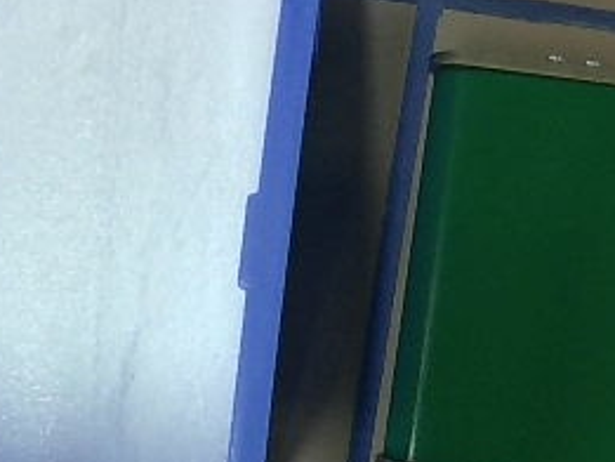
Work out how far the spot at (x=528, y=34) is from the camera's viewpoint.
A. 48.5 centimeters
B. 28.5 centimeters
A
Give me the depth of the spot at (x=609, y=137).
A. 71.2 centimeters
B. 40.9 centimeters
B
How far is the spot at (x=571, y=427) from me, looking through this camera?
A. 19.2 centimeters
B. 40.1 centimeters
B
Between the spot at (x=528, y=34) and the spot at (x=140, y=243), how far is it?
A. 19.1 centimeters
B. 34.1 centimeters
A
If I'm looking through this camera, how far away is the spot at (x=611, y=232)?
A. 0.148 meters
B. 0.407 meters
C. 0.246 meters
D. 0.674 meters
B
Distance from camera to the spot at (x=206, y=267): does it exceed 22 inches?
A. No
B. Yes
A
